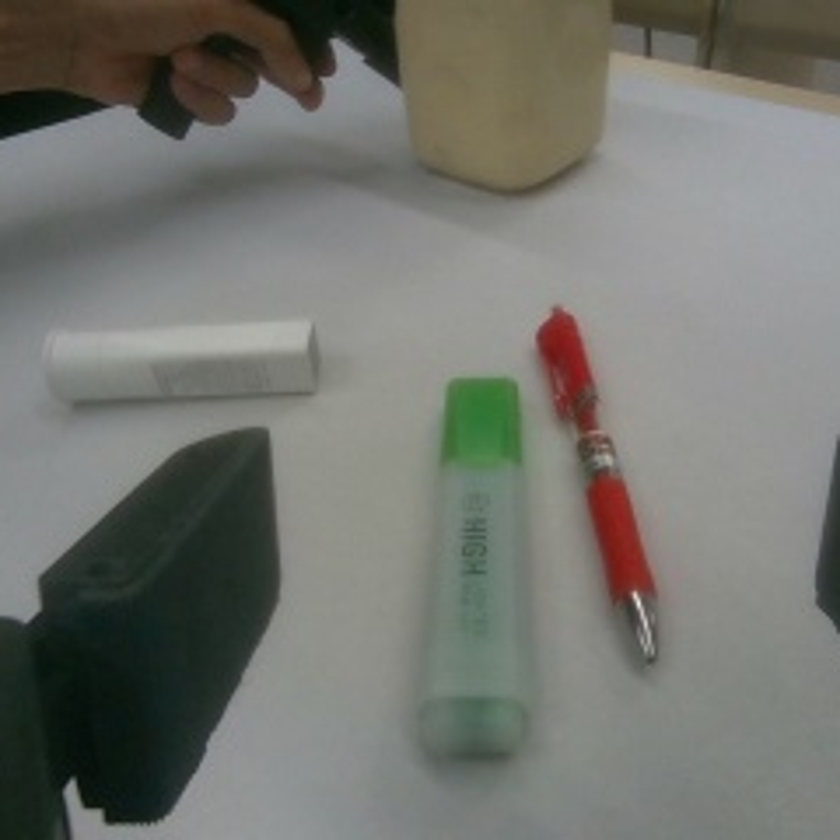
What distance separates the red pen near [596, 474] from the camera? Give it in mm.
216 millimetres
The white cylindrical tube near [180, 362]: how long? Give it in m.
0.091 metres
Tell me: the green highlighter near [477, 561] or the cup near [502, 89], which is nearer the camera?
the green highlighter
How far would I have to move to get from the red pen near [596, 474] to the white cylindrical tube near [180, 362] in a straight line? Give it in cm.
14.4 centimetres
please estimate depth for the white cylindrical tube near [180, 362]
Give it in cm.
25.6 centimetres
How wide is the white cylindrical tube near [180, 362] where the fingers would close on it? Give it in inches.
0.9 inches
